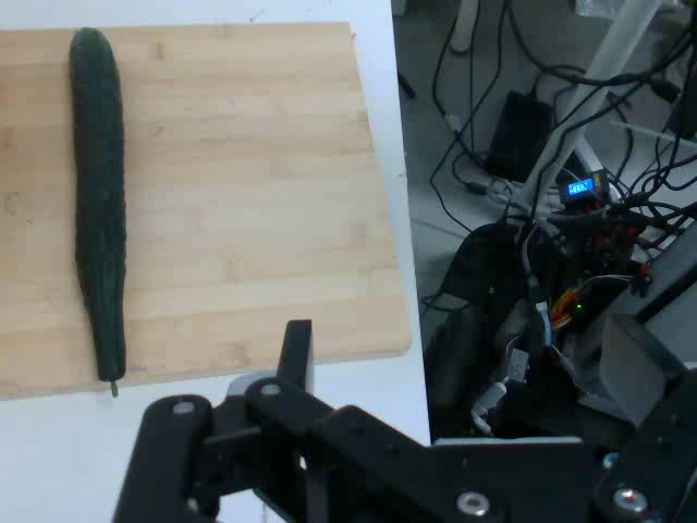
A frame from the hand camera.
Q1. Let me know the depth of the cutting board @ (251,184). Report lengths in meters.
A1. 0.575

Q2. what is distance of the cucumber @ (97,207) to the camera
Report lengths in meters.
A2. 0.516

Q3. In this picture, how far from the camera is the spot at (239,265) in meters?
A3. 0.537

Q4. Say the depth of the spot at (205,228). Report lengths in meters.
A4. 0.550

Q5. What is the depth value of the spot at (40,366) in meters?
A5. 0.482

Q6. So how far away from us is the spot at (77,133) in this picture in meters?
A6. 0.549

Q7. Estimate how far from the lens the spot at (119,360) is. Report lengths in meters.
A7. 0.478

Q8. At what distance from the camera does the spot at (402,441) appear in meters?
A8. 0.110

